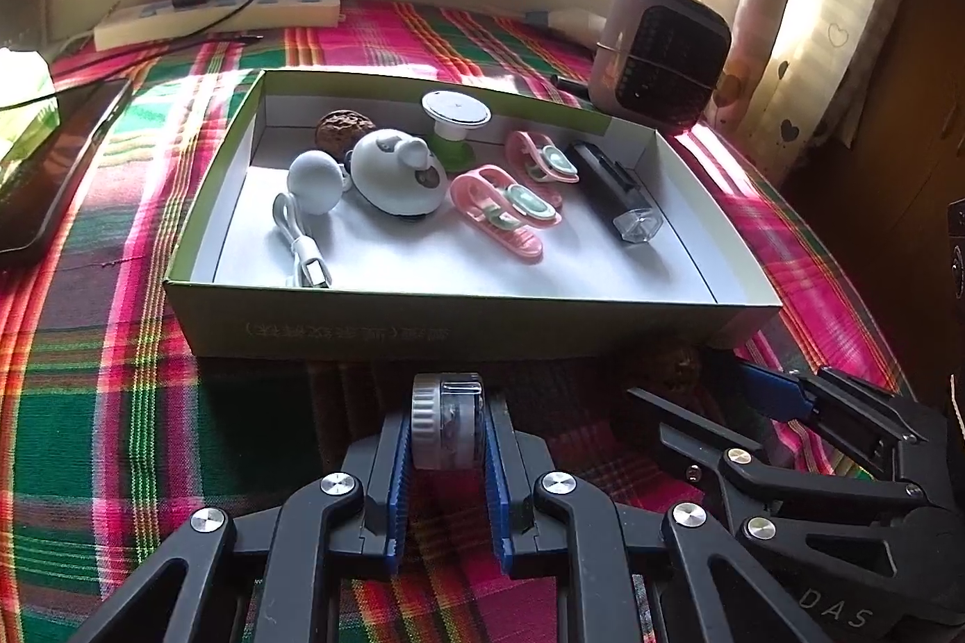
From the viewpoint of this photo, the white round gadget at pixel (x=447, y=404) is 10.3 cm away.
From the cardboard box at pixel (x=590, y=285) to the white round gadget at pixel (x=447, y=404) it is 10.6 cm.
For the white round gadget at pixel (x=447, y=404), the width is 1.7 cm.
